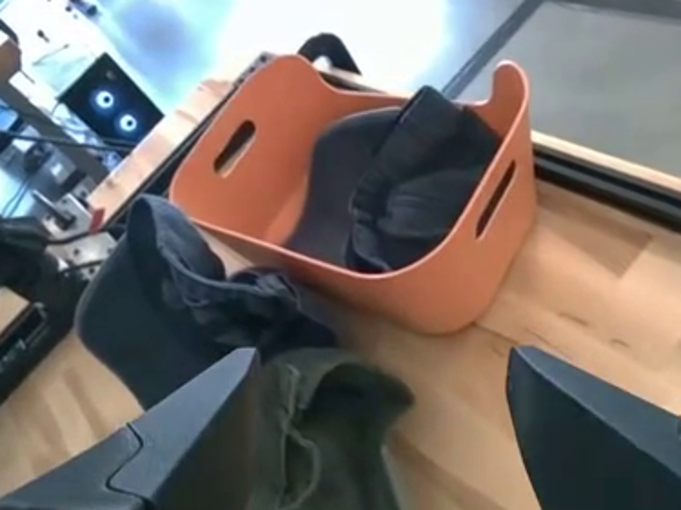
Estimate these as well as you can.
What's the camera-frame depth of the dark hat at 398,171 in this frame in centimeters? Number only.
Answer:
48.5
